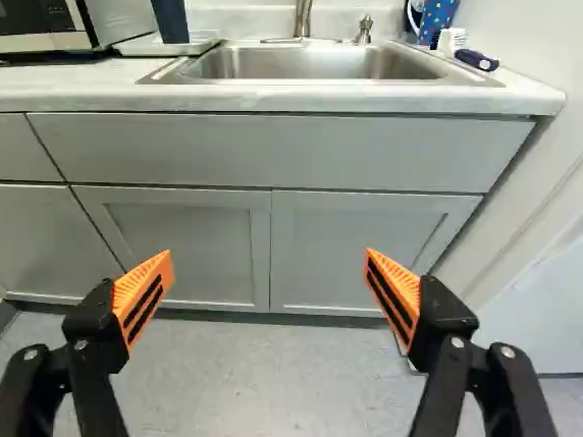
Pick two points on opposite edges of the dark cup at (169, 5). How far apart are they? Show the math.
True size: about 7.9 cm
Opposite edges: (153, 8), (184, 3)
Size in the image = sqrt((184 - 153)^2 + (8 - 3)^2) = 31 px
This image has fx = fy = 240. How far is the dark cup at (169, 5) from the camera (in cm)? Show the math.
Distance from the camera = focal length * true size / size in the image = 240 * 7.9 / 31 = 61.2 cm
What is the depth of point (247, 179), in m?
0.51
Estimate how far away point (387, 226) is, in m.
0.58
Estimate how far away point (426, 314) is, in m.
0.11
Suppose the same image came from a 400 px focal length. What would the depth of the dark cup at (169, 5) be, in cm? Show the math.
Distance from the camera = focal length * true size / size in the image = 400 * 7.9 / 31 = 101.9 cm
